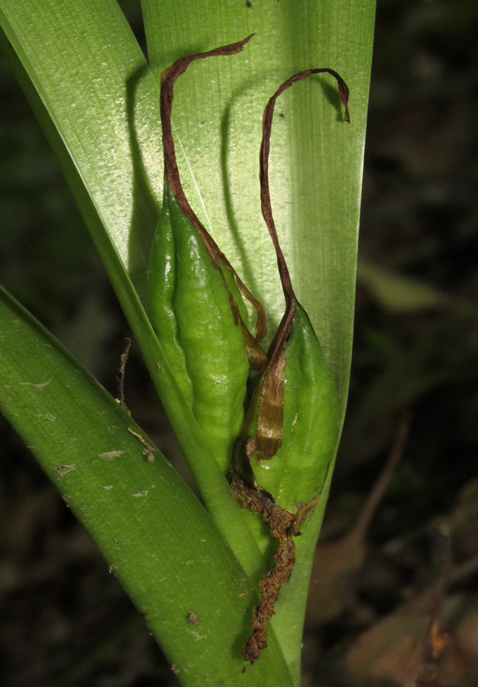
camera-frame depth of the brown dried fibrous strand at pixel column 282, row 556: 4.8 inches
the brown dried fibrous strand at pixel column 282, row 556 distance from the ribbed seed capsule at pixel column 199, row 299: 1.5 inches
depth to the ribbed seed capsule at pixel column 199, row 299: 4.5 inches
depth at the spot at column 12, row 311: 4.4 inches
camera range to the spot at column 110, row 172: 4.8 inches
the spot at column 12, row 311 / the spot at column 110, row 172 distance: 1.0 inches
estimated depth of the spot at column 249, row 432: 4.7 inches
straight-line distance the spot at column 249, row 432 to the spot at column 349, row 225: 1.4 inches
